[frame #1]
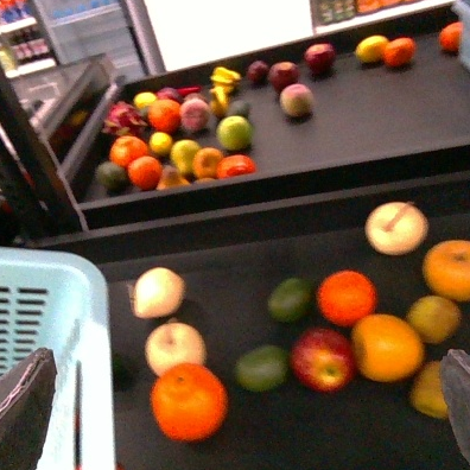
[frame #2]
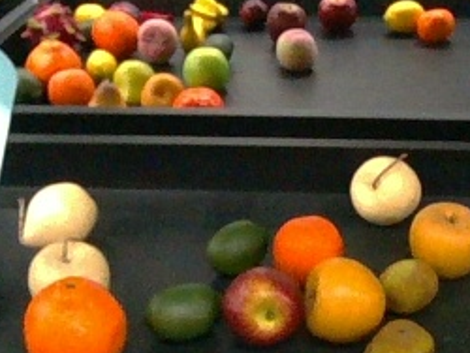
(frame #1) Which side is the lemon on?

left

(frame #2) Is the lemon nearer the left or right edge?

right

